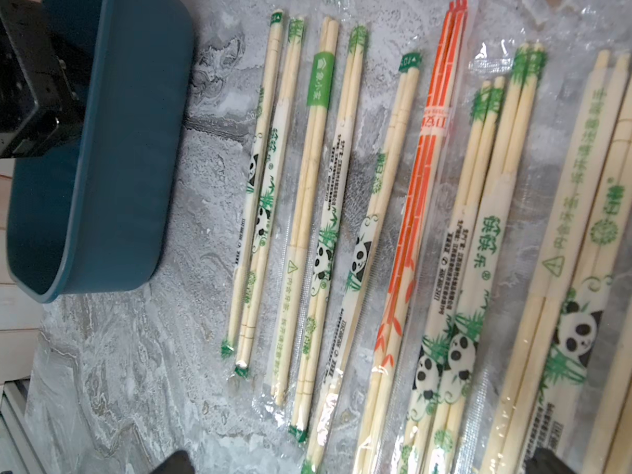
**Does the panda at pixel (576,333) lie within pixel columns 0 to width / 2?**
No

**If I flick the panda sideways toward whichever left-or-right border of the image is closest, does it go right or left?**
Right

